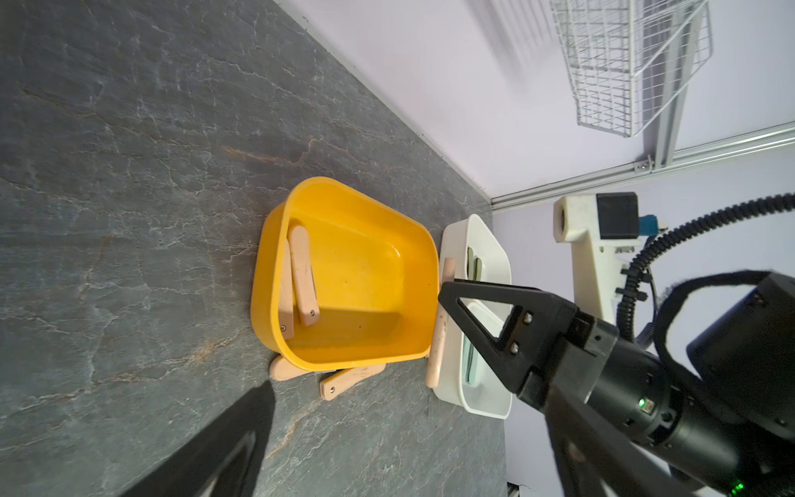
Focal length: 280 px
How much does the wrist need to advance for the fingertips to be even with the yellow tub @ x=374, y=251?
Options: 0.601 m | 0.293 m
0.293 m
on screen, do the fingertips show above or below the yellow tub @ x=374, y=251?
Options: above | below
below
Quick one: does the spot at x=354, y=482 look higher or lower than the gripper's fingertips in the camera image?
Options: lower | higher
lower
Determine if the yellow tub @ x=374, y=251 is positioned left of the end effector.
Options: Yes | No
Yes
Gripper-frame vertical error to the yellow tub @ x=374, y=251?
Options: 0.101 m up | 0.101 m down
0.101 m down
